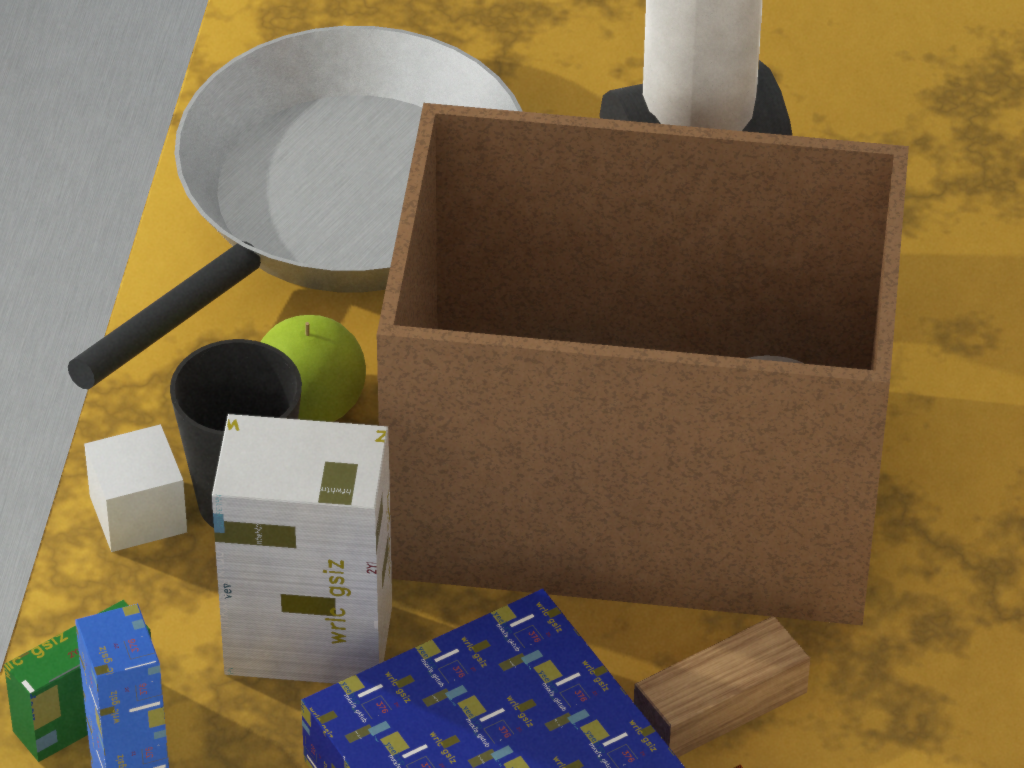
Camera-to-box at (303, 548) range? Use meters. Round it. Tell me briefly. Somewhere near 2.3 m.
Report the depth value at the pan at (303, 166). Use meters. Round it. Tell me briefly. Somewhere near 2.7 m.
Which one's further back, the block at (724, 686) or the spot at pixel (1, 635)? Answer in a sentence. My answer is the spot at pixel (1, 635).
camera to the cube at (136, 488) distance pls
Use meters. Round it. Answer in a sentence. The cube at (136, 488) sits about 2.5 m away.
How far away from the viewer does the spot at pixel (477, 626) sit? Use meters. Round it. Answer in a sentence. The spot at pixel (477, 626) sits about 2.4 m away.
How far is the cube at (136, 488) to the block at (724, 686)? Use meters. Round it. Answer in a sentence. They're about 0.4 m apart.
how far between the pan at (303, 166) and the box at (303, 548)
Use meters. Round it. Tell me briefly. About 0.5 m, straight-line.
